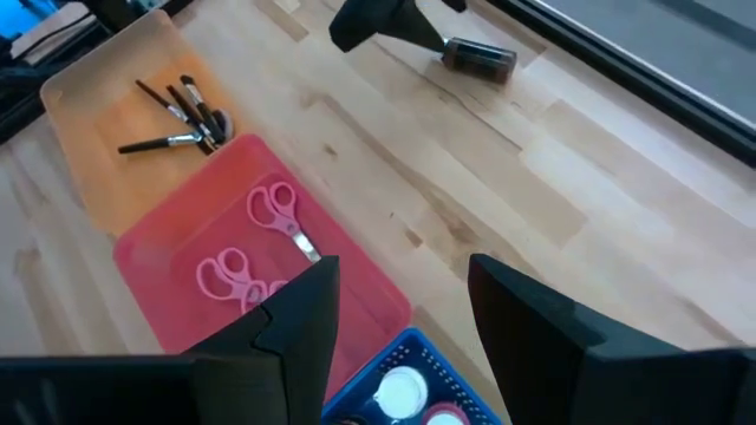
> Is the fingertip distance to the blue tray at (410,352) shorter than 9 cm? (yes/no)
No
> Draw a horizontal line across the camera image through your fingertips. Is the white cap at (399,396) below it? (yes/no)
Yes
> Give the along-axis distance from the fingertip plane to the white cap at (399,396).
0.092 m
